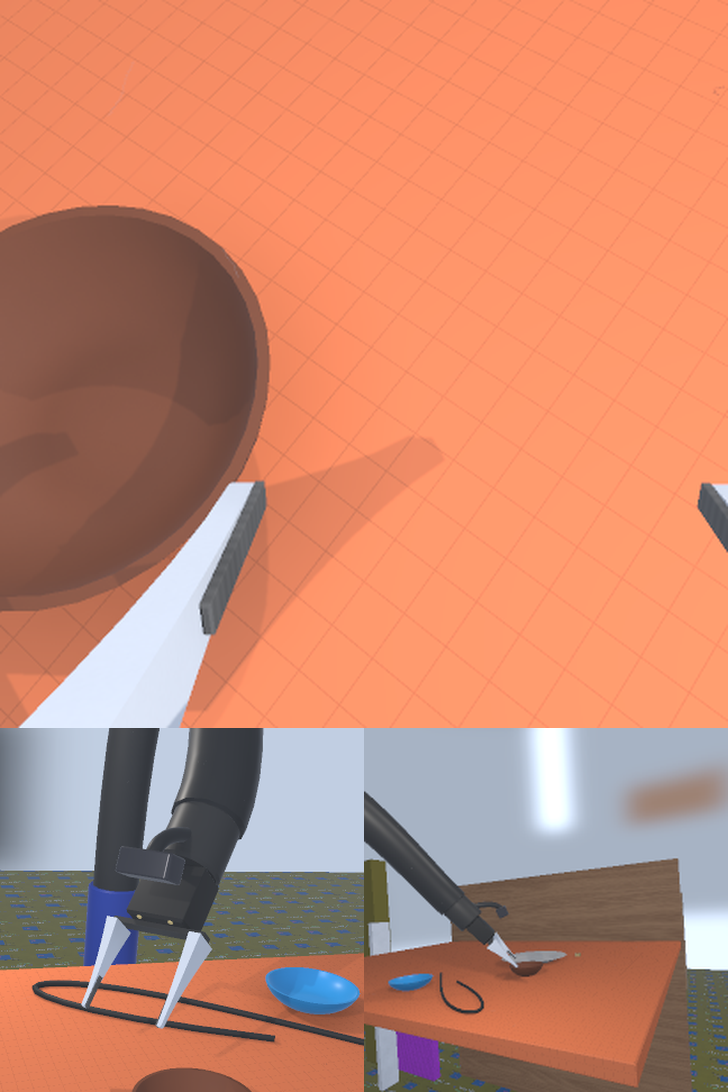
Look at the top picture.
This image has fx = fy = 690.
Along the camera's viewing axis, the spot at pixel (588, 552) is 0.163 m out.
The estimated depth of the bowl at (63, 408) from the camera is 0.199 m.
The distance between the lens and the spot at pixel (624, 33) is 0.220 m.
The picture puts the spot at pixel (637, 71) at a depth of 0.214 m.
